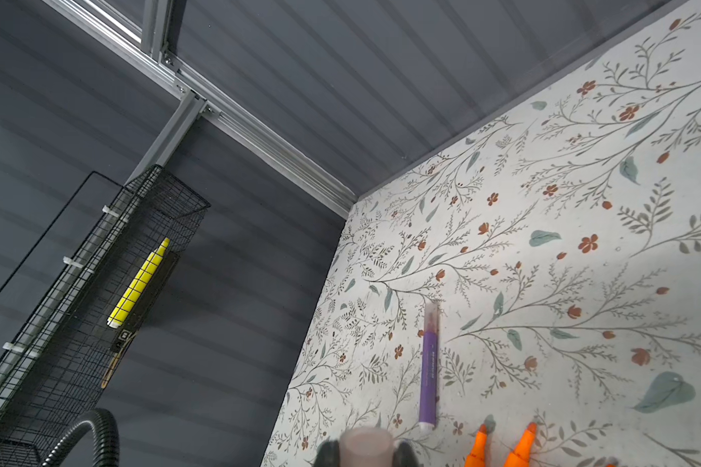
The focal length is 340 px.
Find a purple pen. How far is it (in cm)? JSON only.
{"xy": [431, 312], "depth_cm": 40.1}
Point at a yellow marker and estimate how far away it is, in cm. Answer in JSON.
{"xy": [151, 264], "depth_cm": 44.9}
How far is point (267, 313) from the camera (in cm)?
68.5
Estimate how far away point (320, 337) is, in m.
0.626
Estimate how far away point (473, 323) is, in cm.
35.7
